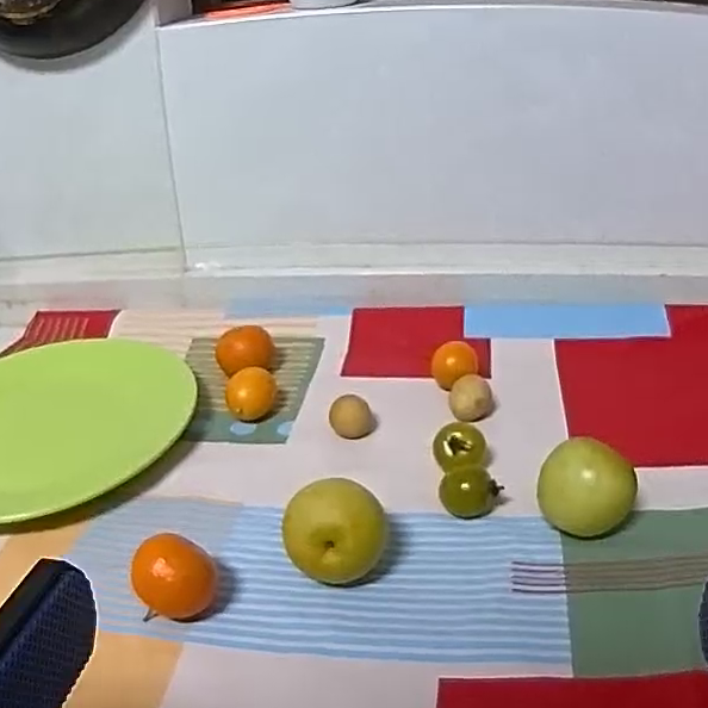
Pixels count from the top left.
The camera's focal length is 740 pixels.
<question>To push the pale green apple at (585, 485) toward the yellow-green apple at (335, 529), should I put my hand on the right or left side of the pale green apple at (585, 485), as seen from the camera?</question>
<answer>right</answer>
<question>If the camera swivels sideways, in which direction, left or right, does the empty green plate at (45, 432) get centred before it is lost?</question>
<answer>left</answer>
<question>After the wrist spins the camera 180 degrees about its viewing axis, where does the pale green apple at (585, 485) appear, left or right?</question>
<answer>left</answer>
